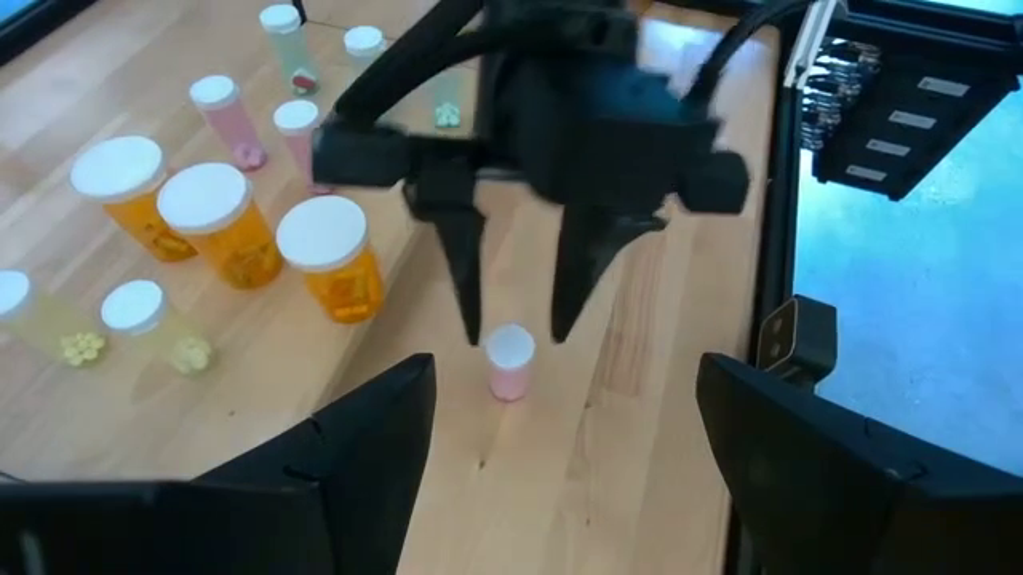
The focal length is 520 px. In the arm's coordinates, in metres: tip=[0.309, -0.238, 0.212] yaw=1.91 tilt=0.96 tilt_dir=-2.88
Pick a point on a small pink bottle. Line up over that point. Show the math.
Small pink bottle: pixel (509, 345)
Spot straight below the gripper: (498, 548)
Error right in the picture ≈ 0.001 m
Error up in the picture ≈ 0.092 m
Picture right, in the arm's axes = (cos(yaw), sin(yaw)) = (cos(1.91), sin(1.91)) = (-0.333, 0.943)
Picture up, in the arm's axes = (-sin(yaw), cos(yaw)) = (-0.943, -0.333)
Move = error right × picture right + error up × picture up = 0.001 × (-0.333, 0.943) + 0.092 × (-0.943, -0.333) = (-0.087, -0.030) m
Target = tip + move = (0.309, -0.238) + (-0.087, -0.030) = (0.222, -0.268) m
Distance to move = √((-0.087)² + (-0.030)²) = 0.092 m
Already lined up (within 0.02 m)? 0.092 ≥ 0.02, so no
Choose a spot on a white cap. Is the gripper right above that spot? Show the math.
White cap: pixel (119, 168)
Spot straight below the gripper: (498, 548)
Error right in the picture ≈ -0.219 m
Error up in the picture ≈ 0.173 m
Picture right, in the arm's axes = (cos(yaw), sin(yaw)) = (cos(1.91), sin(1.91)) = (-0.333, 0.943)
Picture up, in the arm's axes = (-sin(yaw), cos(yaw)) = (-0.943, -0.333)
Move = error right × picture right + error up × picture up = -0.219 × (-0.333, 0.943) + 0.173 × (-0.943, -0.333) = (-0.090, -0.264) m
Target = tip + move = (0.309, -0.238) + (-0.090, -0.264) = (0.219, -0.502) m
Distance to move = √((-0.090)² + (-0.264)²) = 0.279 m
Lined up (within 0.02 m)? 0.279 ≥ 0.02, so no
